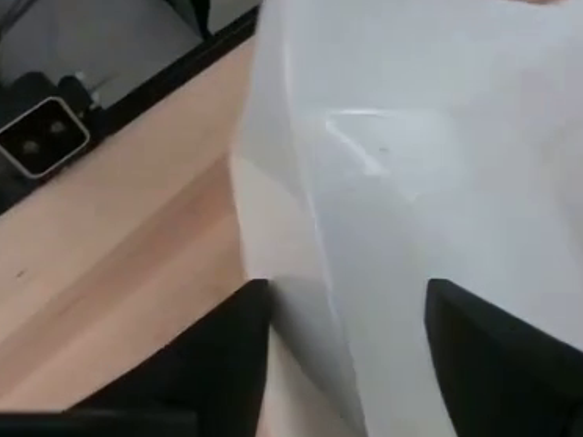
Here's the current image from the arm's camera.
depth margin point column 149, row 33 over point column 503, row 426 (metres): 0.510
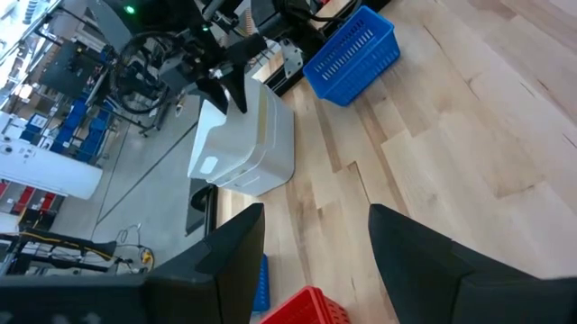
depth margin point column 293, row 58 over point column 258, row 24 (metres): 0.114
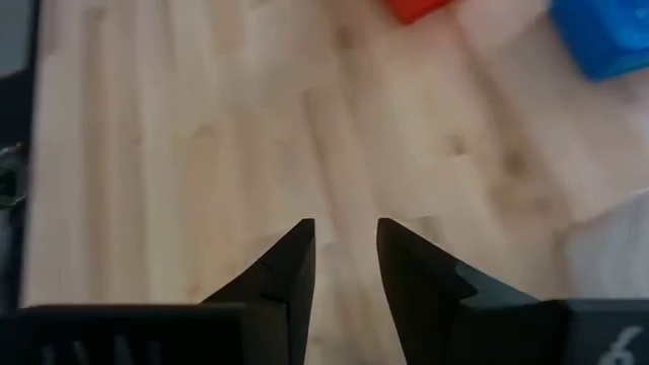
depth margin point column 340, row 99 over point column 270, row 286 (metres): 0.262
